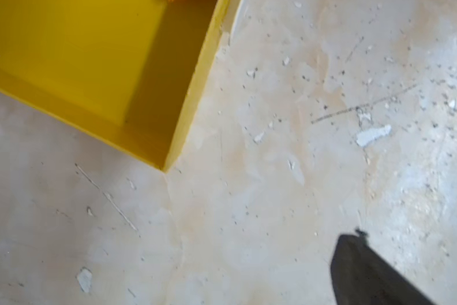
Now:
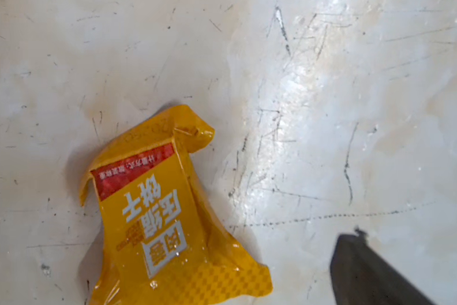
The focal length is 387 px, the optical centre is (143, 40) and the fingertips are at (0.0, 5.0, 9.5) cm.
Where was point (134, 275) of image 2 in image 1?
out of view
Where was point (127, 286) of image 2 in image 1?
out of view
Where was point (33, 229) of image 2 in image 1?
out of view
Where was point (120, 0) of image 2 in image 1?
[264, 239]
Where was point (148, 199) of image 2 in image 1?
out of view
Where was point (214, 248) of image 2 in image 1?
out of view
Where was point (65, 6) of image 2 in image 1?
[229, 239]
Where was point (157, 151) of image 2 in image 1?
out of view
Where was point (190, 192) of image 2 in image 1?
out of view
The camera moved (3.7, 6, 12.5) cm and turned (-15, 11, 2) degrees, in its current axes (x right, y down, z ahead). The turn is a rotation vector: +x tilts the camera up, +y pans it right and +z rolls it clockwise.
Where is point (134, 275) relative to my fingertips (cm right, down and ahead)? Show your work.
In image 1: out of view, so can't triangulate
Depth ≈ 13.1 cm
Right of the camera ≈ -0.3 cm
Down from the camera ≈ 7.5 cm
From the fingertips = (right, down, depth) - fingertips = (-0.3, 7.5, 13.1) - (0.0, 5.0, 9.5) = (-0.3, 2.5, 3.6) cm
Would closing now pinch that exact spot? no
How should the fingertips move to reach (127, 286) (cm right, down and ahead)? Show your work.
In image 1: out of view, so can't triangulate
Depth ≈ 13.2 cm
Right of the camera ≈ -0.5 cm
Down from the camera ≈ 7.9 cm
From the fingertips = (right, down, depth) - fingertips = (-0.5, 7.9, 13.2) - (0.0, 5.0, 9.5) = (-0.5, 2.9, 3.7) cm
Would closing now pinch that exact spot? no
